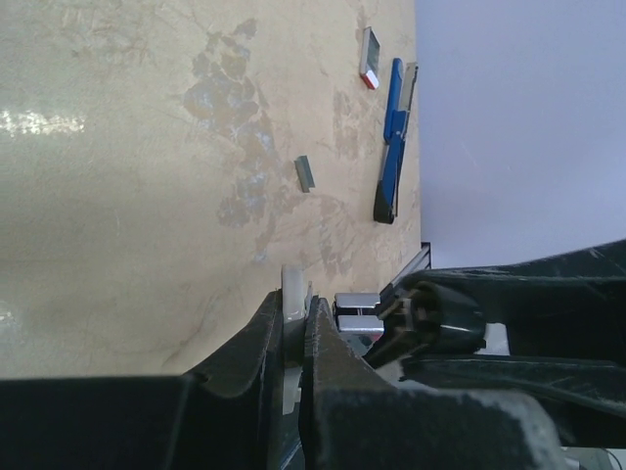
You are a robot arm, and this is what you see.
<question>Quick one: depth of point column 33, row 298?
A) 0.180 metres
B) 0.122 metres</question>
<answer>A</answer>
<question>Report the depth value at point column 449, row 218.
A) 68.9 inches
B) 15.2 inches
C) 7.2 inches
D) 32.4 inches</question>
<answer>D</answer>
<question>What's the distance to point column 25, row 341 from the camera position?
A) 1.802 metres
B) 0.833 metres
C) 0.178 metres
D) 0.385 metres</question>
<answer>C</answer>
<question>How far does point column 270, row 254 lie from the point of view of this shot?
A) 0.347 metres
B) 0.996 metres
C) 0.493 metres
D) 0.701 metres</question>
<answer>A</answer>
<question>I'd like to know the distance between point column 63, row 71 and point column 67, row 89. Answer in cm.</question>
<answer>0.8 centimetres.</answer>
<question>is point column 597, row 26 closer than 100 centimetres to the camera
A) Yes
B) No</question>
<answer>A</answer>
